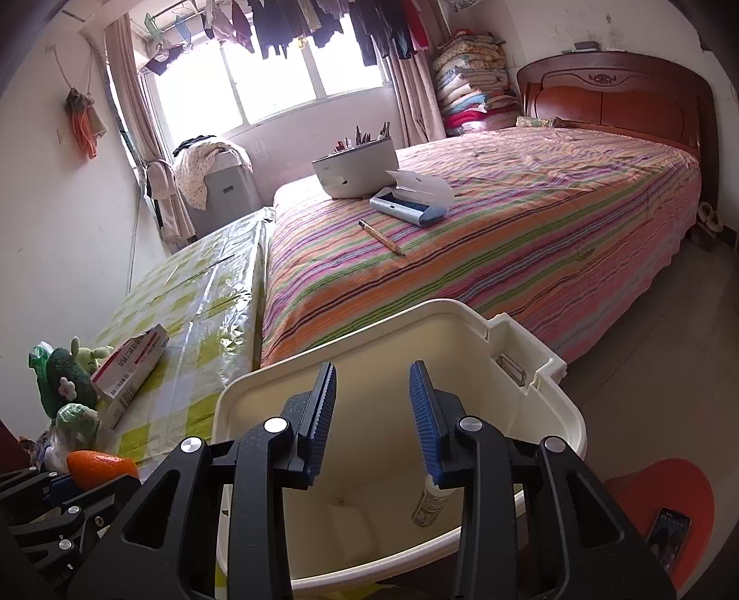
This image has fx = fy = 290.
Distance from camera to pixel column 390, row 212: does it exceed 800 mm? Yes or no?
No.
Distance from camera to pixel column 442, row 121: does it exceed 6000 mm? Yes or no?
No.
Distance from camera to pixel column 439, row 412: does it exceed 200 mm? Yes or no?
No.
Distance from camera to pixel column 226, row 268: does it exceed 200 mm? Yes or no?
Yes.
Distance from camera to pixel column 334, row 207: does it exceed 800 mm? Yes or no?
No.
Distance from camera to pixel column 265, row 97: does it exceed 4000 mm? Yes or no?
No.
